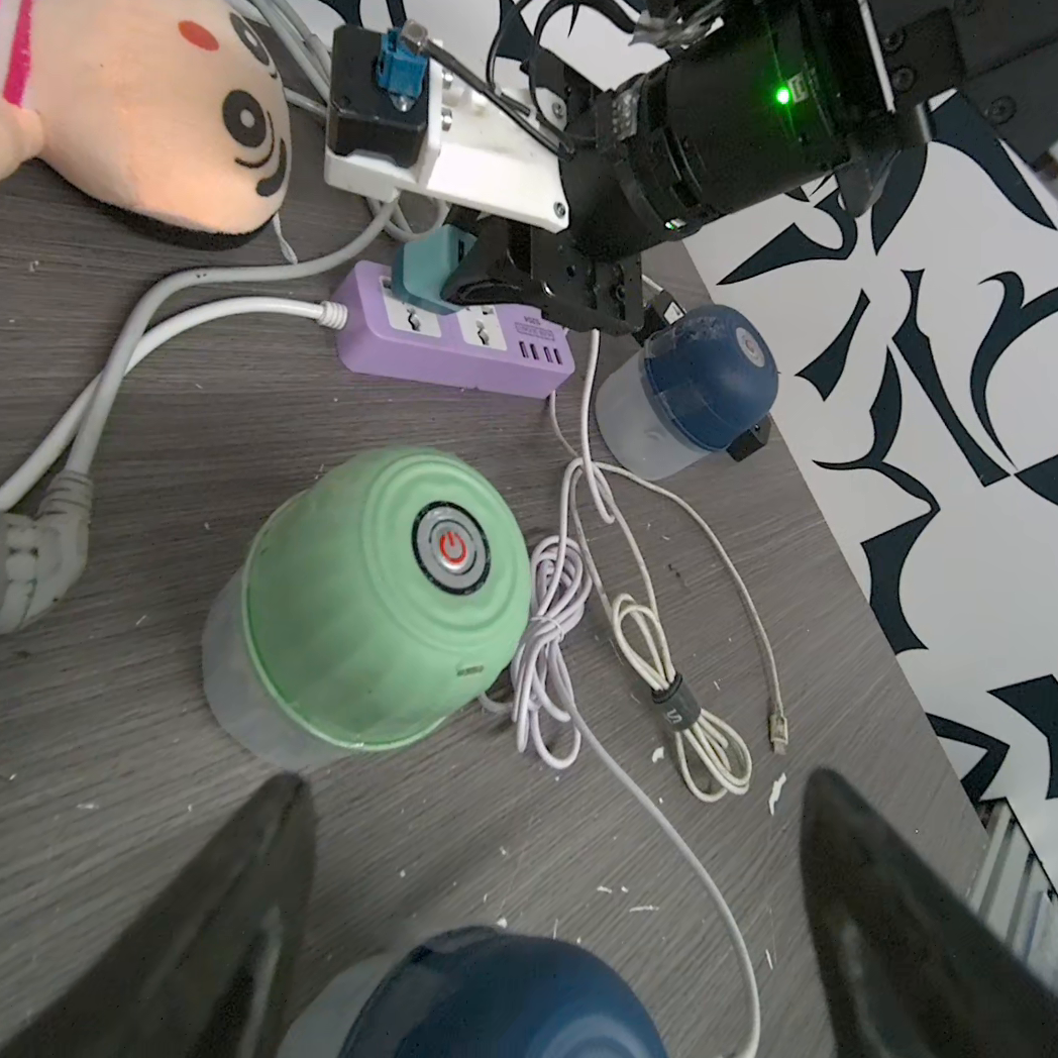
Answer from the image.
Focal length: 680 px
> I'm wondering whether the mint green grinder is less wide than 0.05 m. Answer in JSON.
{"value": false}
> please estimate depth for the mint green grinder
Report lengths in m. Round it. Answer in JSON.
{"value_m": 0.19}
> How much does the mint green grinder measure along its longest side (m)? Round it. Answer in JSON.
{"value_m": 0.12}
